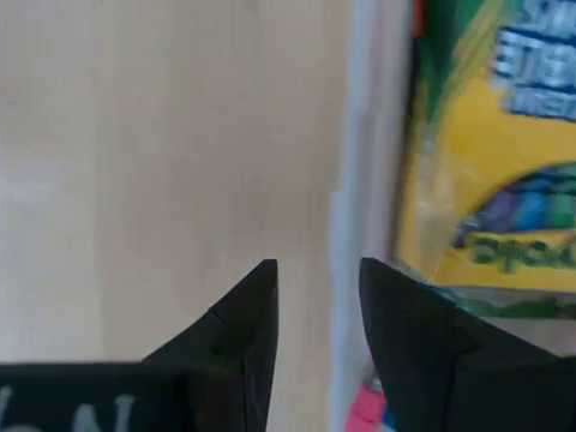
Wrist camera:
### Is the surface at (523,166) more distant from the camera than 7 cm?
yes

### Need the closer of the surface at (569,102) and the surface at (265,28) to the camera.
the surface at (569,102)

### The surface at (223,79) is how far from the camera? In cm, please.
around 14.9 cm

